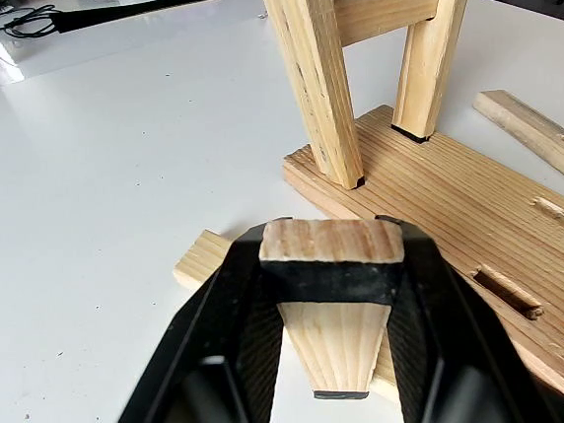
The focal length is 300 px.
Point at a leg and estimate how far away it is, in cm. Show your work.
Position in the image: (430, 43)
Edge pixels: (407, 34), (454, 45)
Size in the image = √((454 − 407)² + (45 − 34)²) = 48 px
True size ≈ 3.6 cm
Depth = focal length × true size / size in the image = 300 × 3.6 / 48 = 22.5 cm
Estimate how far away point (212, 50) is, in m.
0.435
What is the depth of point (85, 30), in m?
0.482
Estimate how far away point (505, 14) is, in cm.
56.4
